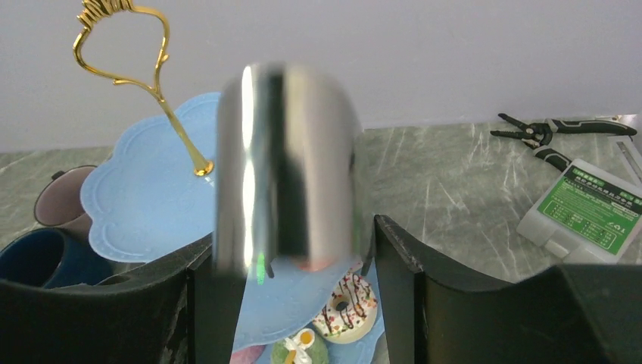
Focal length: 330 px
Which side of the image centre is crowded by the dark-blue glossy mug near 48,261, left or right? Left
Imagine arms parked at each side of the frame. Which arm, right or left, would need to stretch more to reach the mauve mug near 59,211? Right
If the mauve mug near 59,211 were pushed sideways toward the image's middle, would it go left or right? Right
